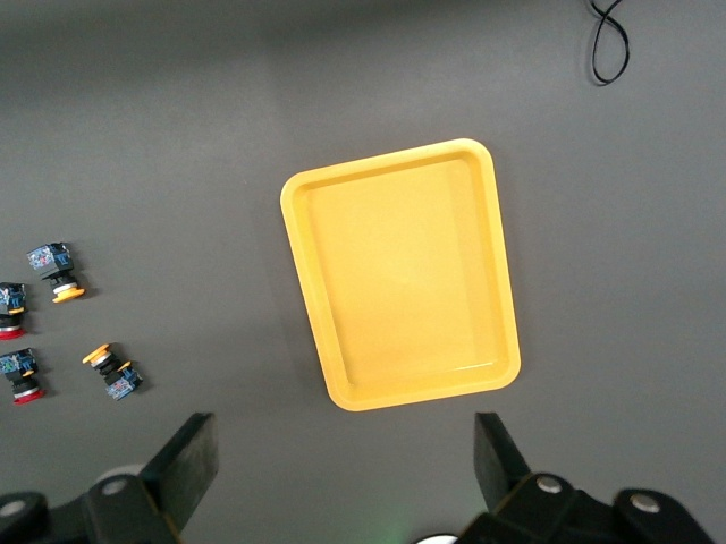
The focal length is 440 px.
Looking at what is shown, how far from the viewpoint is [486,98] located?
54.0 cm

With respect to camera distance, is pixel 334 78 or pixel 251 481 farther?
pixel 251 481

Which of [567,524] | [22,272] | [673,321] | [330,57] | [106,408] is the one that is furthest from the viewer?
[106,408]

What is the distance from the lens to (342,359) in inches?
24.62

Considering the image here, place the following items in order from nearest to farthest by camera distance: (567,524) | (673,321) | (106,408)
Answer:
(567,524), (673,321), (106,408)

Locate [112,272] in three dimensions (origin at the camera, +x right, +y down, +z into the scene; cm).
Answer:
(-36.3, -0.1, 62.4)

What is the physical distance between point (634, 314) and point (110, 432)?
79.8 centimetres

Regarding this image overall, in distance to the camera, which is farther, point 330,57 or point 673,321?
point 673,321

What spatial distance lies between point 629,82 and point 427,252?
318mm

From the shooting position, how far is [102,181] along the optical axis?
59.5 cm

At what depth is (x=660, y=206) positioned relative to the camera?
0.56 m

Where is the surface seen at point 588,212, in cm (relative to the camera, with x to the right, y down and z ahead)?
(28.7, -7.9, 56.4)

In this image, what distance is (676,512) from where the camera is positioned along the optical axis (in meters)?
0.09

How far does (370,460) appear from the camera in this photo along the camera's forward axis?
2.191 ft

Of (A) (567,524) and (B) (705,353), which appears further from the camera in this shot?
(B) (705,353)

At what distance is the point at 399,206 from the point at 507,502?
49.0 centimetres

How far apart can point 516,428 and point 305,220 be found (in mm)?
428

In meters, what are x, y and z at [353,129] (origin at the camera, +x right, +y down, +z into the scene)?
(-0.017, -0.183, 0.558)

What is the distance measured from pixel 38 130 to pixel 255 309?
0.38 metres

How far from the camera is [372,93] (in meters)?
0.55

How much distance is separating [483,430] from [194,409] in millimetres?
630

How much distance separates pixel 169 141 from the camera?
576 millimetres

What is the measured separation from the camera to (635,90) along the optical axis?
1.731ft
